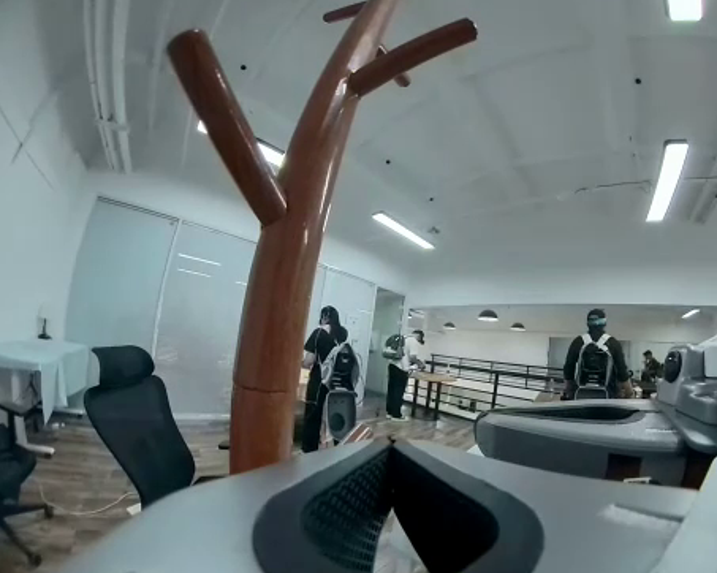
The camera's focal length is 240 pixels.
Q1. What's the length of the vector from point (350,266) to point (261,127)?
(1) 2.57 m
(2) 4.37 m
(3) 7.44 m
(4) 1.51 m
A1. 1

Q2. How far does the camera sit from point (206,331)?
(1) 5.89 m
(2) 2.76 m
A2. 2

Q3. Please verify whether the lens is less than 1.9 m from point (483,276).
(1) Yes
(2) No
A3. 2

